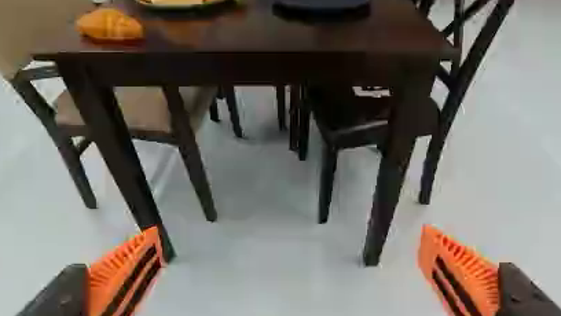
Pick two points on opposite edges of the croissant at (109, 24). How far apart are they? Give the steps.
True span: about 12.1 cm
Edge pixels: (76, 24), (139, 24)
Span in pixels = 139 - 76 = 63 px
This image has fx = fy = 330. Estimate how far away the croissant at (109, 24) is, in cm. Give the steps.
Distance from the camera = focal length * true span / span in pixels = 330 * 12.1 / 63 = 63.4 cm
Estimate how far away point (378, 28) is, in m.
0.69
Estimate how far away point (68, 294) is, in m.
0.11
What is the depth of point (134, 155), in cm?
81.4
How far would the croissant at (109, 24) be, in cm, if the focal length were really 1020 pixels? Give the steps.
Distance from the camera = focal length * true span / span in pixels = 1020 * 12.1 / 63 = 195.9 cm
